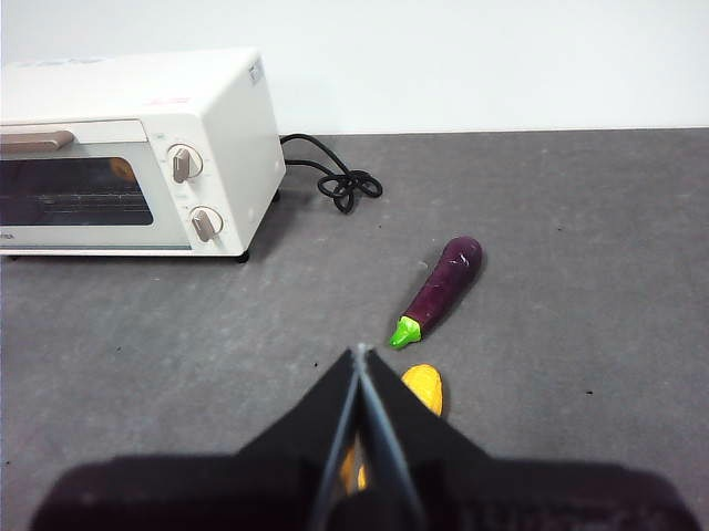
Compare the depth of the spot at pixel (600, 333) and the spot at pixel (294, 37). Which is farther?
spot at pixel (294, 37)
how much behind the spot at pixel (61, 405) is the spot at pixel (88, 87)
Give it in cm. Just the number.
8.6
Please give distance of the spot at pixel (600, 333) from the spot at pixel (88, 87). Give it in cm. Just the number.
60.3
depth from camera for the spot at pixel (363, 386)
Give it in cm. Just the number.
10.8
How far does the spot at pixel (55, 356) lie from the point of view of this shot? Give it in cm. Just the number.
52.4
